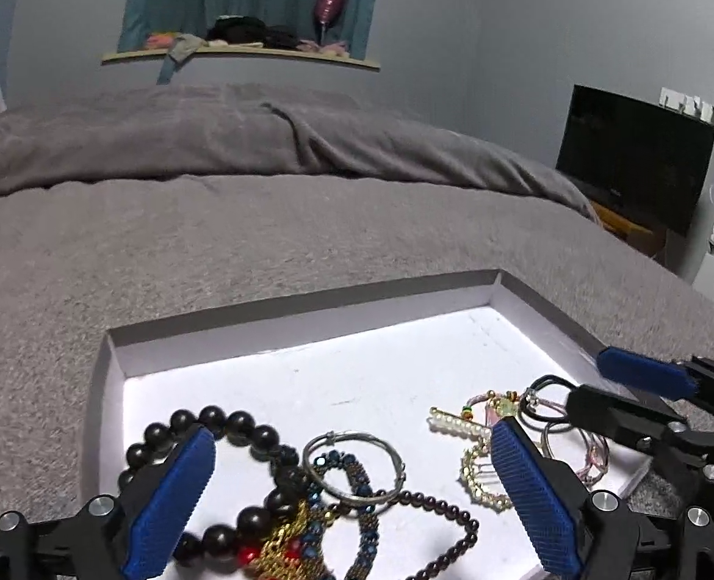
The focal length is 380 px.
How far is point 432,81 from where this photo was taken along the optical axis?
86.05 inches

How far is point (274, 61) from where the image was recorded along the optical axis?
1.854m

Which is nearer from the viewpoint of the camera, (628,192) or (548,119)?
(628,192)

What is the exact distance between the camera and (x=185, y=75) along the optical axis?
169.8 centimetres

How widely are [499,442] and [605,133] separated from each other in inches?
65.85

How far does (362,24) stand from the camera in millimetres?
1889

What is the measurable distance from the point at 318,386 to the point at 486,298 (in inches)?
6.57

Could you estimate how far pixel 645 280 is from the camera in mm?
464

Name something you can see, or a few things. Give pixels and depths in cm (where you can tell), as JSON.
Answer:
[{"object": "blue beaded bracelet", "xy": [349, 532]}, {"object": "silver wire bangle", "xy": [354, 466]}, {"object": "large black bead bracelet", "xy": [226, 459]}, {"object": "thin dark bead strand", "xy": [415, 563]}, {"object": "white tray", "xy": [304, 329], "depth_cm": 23.3}]

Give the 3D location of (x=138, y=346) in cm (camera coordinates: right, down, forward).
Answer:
(-12.4, 3.0, 18.6)

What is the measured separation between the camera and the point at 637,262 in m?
0.543

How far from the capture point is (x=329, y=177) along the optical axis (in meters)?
0.625

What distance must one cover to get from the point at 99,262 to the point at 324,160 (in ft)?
1.424

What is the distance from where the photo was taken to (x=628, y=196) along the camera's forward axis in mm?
1183

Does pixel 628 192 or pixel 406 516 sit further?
pixel 628 192

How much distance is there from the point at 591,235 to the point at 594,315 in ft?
1.230

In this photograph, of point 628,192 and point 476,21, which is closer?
point 628,192

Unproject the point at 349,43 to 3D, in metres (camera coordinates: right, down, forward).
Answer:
(-0.045, -1.570, 2.013)
